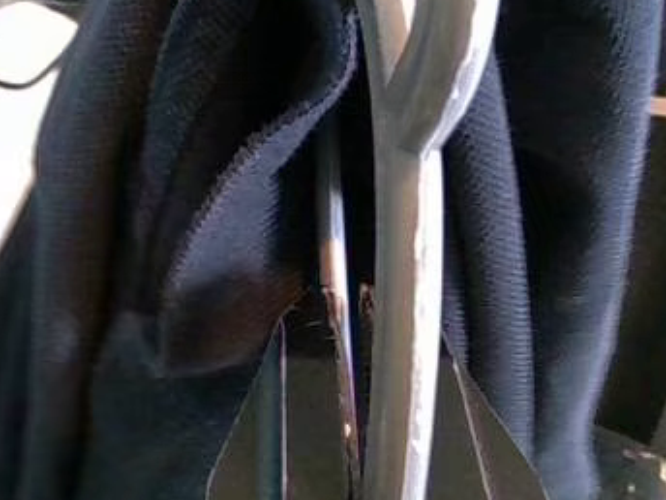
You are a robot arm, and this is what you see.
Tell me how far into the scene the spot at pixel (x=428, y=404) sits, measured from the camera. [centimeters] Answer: 6.7
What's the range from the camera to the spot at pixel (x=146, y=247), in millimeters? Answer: 105
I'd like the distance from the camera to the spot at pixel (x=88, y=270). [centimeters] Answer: 11.0
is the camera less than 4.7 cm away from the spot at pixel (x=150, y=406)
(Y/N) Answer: N.
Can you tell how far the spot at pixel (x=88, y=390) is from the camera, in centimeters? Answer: 11.8
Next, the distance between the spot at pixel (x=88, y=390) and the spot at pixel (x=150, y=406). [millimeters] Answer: 13
